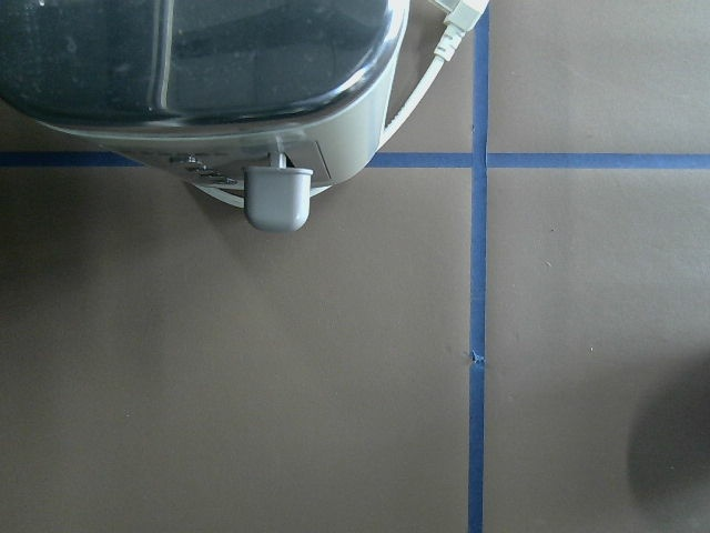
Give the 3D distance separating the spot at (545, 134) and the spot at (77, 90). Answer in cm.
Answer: I get 28.3 cm.
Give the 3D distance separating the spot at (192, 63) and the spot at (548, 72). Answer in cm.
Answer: I get 26.3 cm.
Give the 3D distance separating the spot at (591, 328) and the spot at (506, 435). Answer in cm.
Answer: I get 9.3 cm.
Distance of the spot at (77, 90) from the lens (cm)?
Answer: It's about 16.7 cm away.
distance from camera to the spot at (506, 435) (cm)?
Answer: Depth: 35.1 cm.
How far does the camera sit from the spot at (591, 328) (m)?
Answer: The spot at (591, 328) sits about 0.349 m away.
